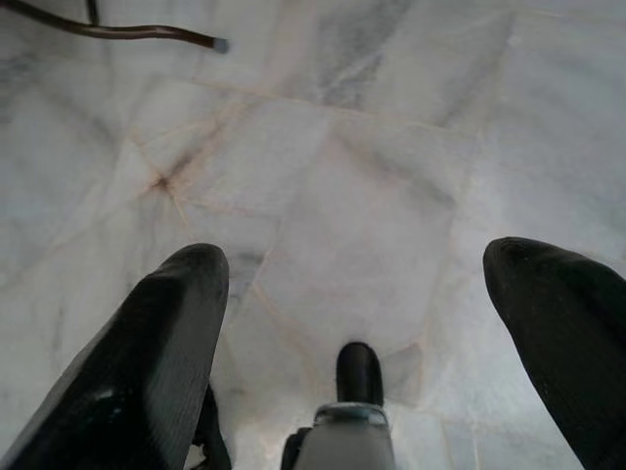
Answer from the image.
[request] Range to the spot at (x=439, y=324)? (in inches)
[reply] Depth: 24.6 inches.
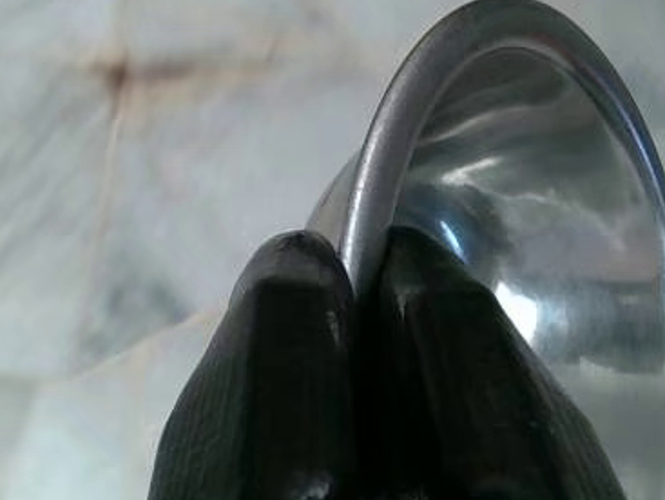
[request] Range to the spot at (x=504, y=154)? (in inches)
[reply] Depth: 6.8 inches.
